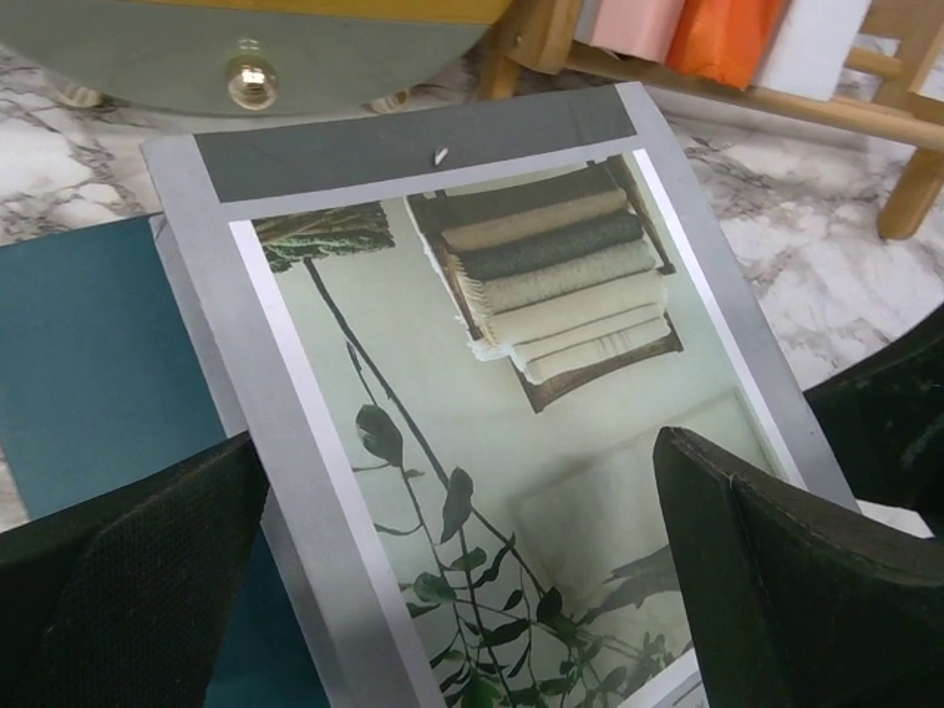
### Am I, at my fingertips, closer than 7 centimeters to the grey-bordered plant-cover book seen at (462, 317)? Write 1 for yes and 0 for no.
1

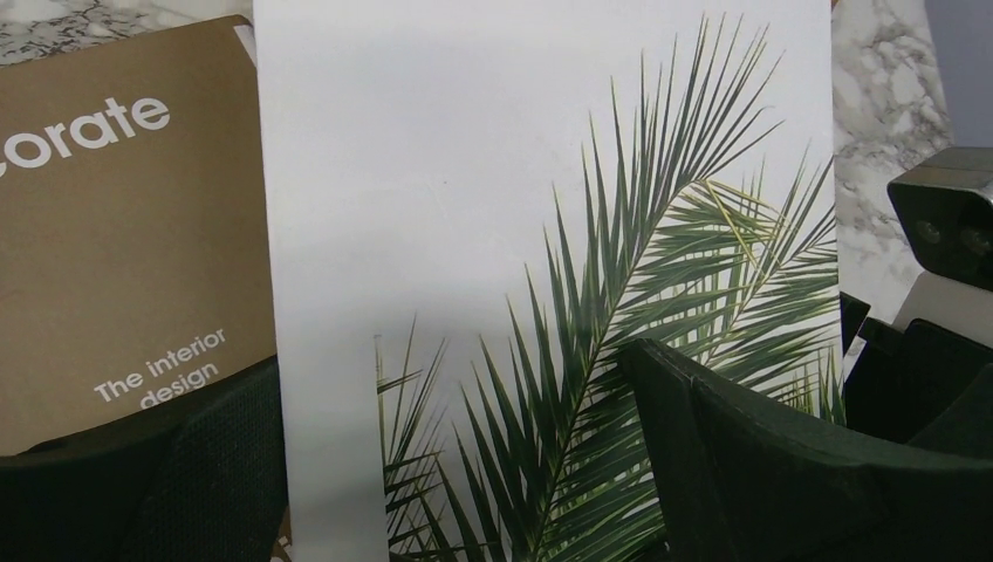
### Am I, at my fingertips, closer than 7 centimeters to the white book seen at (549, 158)? Write 1 for yes and 0 for no.
1

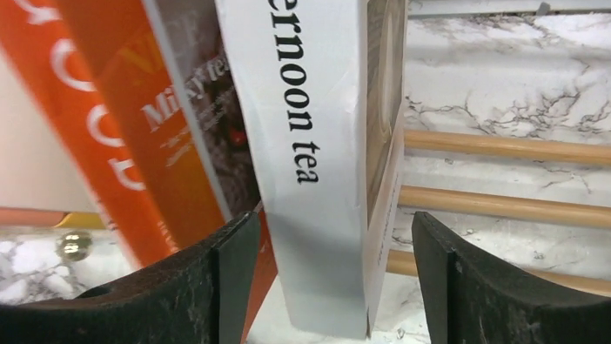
### Am I, at my fingertips, closer than 6 centimeters to the tall orange book seen at (62, 10)? Write 1 for yes and 0 for no.
0

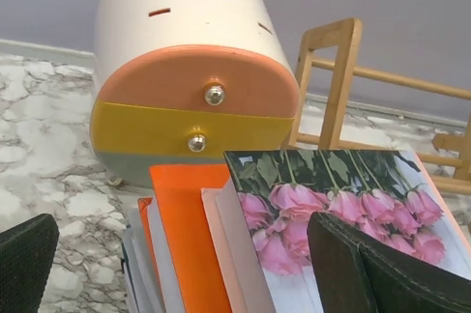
### Am I, at my fingertips, closer than 6 centimeters to the orange book seen at (179, 179)? Write 1 for yes and 0 for no.
0

